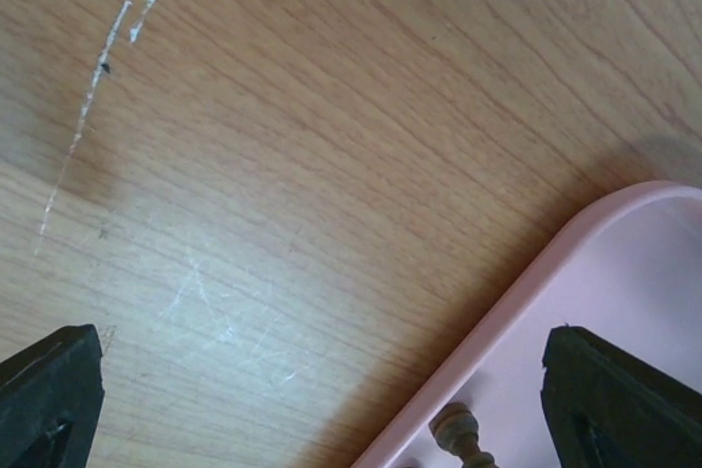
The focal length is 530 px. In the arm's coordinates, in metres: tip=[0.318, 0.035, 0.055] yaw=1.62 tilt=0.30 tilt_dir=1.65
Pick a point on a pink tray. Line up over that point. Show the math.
Pink tray: at (651, 268)
Going straight down, the gripper lands at: (272, 239)
Gap right in the picture ≈ 0.128 m
Gap up in the picture ≈ -0.032 m
Picture right, in the arm's axes = (cos(yaw), sin(yaw)) = (cos(1.62), sin(1.62)) = (-0.049, 0.999)
Picture up, in the arm's axes = (-sin(yaw), cos(yaw)) = (-0.999, -0.049)
Move = gap right × picture right + gap up × picture up = 0.128 × (-0.049, 0.999) + (-0.032) × (-0.999, -0.049) = (0.026, 0.129) m
Goal = tip + move = (0.318, 0.035) + (0.026, 0.129) = (0.344, 0.164) m
Distance to move = √(0.026² + 0.129²) = 0.132 m
Lined up before the move (within 0.02 m)? 0.132 ≥ 0.02, so no
